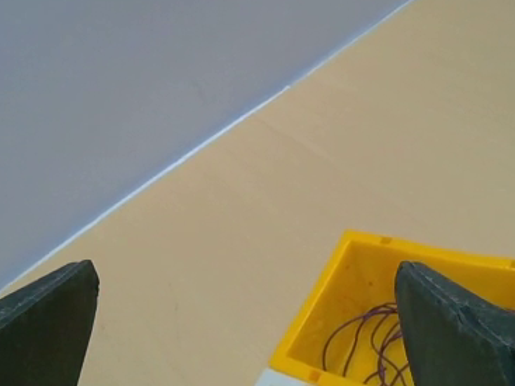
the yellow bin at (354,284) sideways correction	Right 71 mm.
